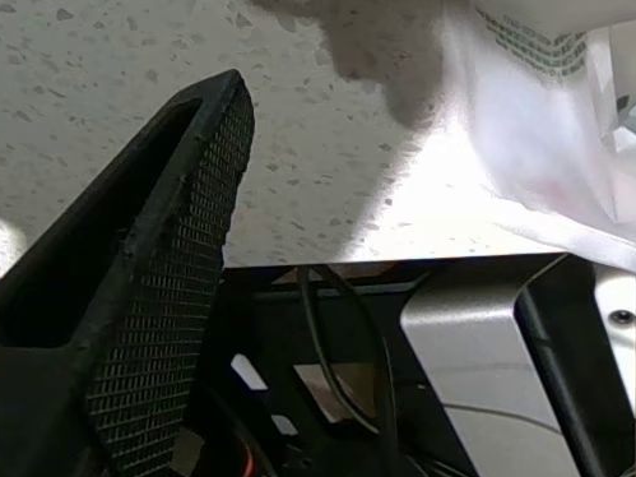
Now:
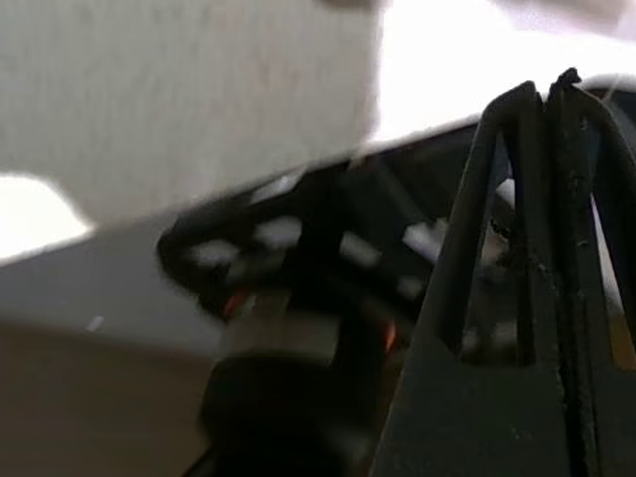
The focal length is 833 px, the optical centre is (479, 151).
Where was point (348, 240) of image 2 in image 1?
[239, 361]
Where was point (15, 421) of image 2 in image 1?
out of view
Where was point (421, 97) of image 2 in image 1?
[393, 229]
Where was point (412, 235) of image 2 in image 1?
[305, 374]
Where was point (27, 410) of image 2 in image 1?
out of view
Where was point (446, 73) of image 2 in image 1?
[424, 214]
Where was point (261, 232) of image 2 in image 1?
hidden
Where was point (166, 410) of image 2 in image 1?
out of view
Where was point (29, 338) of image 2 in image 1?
out of view
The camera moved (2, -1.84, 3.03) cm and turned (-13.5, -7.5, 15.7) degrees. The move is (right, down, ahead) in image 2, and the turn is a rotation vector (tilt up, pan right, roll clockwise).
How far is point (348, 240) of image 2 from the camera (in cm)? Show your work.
In image 1: (239, 361)
Lens distortion: small
Corrected for the turn = (239, 361) rotated by (13.5, 7.5, -15.7) degrees = (394, 199)
Shift in x = 394 - 348 = 46 px
Pixels from centre = 394 - 479 = -85 px
Depth = (focal length × move right - pixels from centre × move ahead) / shift = (833 × 2 - (-85) × 3.03) / 46 = (1666 - (-257.55)) / 46 = 1923.55 / 46 = 41.8 cm
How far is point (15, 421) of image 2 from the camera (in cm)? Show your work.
In image 1: out of view, so can't triangulate
Depth ≈ 141.1 cm
